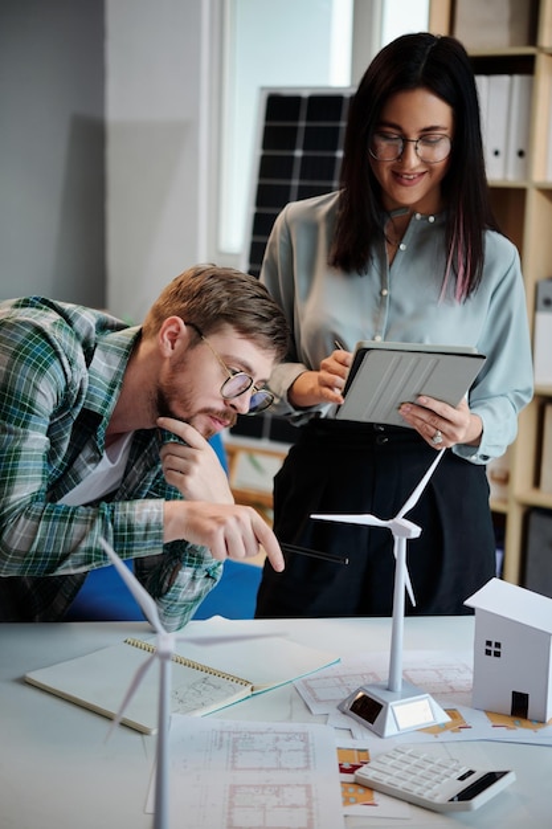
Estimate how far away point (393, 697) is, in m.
1.377
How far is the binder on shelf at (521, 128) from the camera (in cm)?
299.2
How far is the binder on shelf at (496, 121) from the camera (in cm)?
301.4
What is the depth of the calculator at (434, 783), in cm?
119.0
